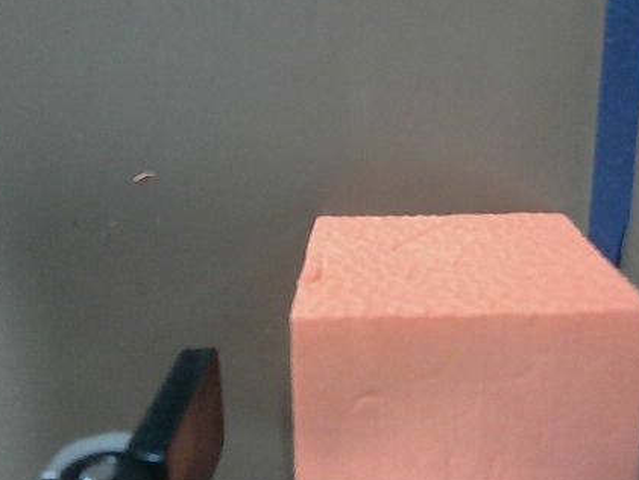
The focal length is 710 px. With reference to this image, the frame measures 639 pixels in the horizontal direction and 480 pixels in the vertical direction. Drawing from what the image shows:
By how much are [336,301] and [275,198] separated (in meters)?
0.06

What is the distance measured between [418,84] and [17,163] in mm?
96

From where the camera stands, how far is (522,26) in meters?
0.15

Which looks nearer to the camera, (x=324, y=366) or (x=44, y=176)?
(x=324, y=366)

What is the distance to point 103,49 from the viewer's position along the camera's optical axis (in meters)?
0.16

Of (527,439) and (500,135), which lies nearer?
(527,439)

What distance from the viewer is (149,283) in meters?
0.18

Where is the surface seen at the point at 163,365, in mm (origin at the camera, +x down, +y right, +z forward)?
(31, -39, 186)

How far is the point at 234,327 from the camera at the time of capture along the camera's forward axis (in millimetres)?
182

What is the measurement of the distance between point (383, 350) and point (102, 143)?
0.299 feet

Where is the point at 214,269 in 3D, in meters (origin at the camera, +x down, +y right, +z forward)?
(0.007, -0.025, 0.177)

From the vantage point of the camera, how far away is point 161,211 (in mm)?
174

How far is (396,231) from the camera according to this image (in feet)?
0.52

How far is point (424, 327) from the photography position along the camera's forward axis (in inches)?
4.47

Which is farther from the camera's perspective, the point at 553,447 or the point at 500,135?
the point at 500,135

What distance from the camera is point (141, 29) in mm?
161

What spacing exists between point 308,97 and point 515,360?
7.9 centimetres

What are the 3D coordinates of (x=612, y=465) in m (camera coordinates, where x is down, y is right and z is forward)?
(0.038, 0.049, 0.118)

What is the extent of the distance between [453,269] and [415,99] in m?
0.05

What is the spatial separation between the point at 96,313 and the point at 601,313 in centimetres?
12.3

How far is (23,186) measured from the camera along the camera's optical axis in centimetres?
17.4
